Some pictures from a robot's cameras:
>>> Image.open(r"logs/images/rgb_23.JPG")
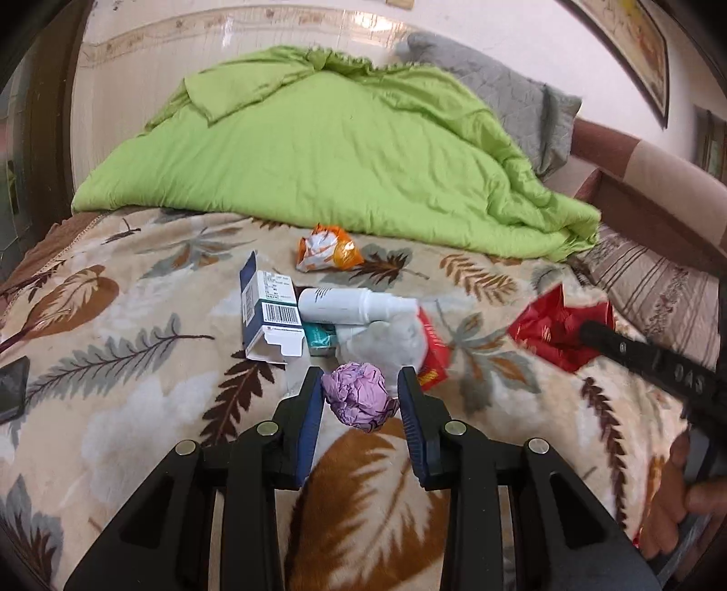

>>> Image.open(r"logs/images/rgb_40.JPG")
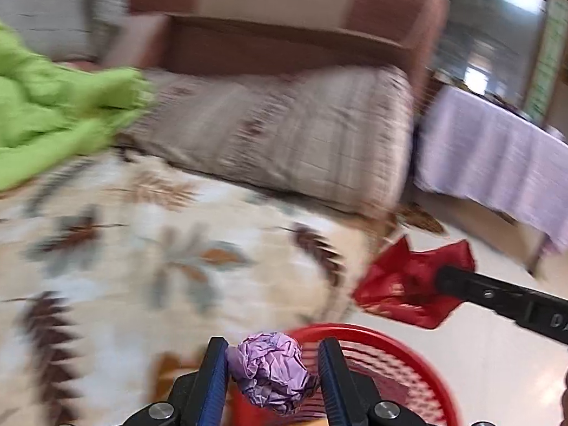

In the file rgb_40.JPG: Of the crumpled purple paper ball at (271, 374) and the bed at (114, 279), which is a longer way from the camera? the bed
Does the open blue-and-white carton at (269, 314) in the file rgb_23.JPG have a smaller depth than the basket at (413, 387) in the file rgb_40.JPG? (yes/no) yes
